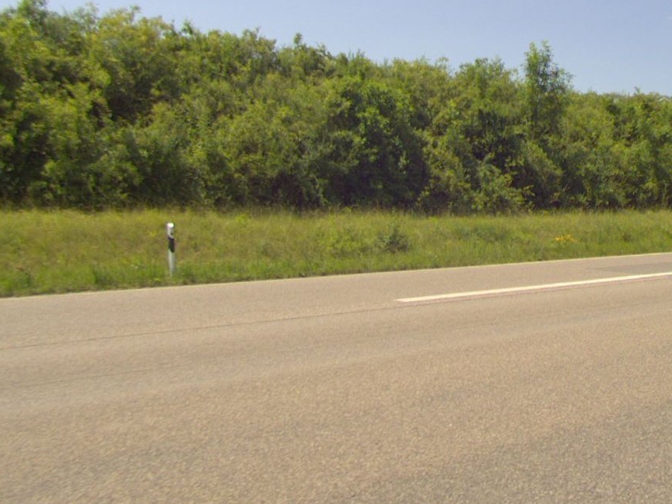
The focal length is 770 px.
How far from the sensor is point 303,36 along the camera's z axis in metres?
32.2

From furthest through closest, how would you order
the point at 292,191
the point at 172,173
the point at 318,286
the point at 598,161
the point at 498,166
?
the point at 598,161
the point at 498,166
the point at 292,191
the point at 172,173
the point at 318,286

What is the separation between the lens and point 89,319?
10201mm

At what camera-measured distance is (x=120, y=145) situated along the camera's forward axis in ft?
70.8

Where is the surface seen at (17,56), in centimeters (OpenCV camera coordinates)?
(-896, -541, 2325)

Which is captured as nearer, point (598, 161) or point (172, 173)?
point (172, 173)

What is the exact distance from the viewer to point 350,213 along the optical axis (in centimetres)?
2363

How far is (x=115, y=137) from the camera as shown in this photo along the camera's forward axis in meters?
21.5

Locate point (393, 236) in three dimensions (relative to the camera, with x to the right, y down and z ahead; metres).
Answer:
(1.56, -0.40, 20.40)

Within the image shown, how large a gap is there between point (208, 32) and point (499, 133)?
455 inches

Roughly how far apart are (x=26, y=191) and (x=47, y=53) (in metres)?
5.45

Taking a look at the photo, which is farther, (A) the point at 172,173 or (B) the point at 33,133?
(A) the point at 172,173

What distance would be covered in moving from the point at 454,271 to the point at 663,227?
14982 mm

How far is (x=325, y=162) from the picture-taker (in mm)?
24794

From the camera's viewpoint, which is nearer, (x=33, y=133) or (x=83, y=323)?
(x=83, y=323)

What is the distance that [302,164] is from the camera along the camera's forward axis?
2480 centimetres

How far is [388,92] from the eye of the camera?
27131mm

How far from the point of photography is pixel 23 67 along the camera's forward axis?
21.0 meters

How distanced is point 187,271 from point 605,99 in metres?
31.2

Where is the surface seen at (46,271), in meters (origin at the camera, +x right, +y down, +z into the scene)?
(-4.79, 0.29, 13.90)

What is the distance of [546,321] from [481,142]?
21.3 metres

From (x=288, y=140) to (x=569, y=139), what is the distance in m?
15.6

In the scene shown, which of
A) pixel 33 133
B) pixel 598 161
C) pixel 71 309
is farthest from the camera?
pixel 598 161
